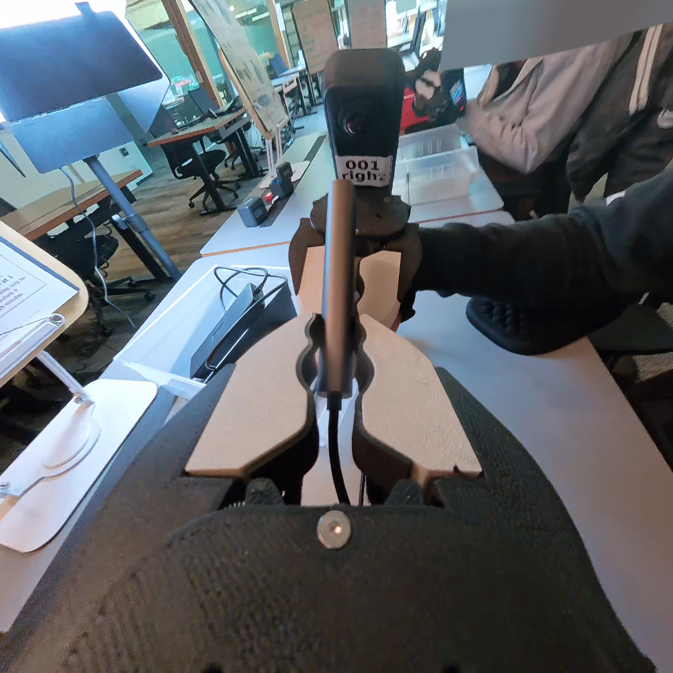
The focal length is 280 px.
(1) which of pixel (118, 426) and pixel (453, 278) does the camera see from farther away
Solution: Pixel (118, 426) is the more distant one.
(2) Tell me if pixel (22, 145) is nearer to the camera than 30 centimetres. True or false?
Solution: false
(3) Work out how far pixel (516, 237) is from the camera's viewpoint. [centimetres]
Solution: 31 centimetres.
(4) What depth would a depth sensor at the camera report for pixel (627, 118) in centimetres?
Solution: Around 68 centimetres.
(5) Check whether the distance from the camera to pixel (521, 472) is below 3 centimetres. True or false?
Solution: false
